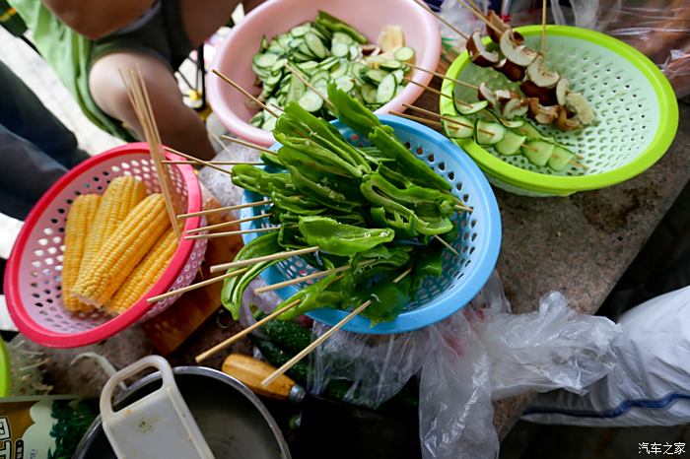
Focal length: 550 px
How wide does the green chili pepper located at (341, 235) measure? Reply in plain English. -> Looks like 2.8 cm.
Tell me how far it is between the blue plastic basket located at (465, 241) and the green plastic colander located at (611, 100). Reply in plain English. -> approx 29.5 cm
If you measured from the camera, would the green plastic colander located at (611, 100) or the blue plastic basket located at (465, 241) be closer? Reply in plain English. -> It's the blue plastic basket.
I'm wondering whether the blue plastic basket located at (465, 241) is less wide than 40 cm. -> Yes
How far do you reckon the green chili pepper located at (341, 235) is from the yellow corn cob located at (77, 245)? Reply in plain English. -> Straight line: 41.5 cm.
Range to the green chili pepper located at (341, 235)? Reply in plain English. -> The green chili pepper located at (341, 235) sits about 53.3 cm away.
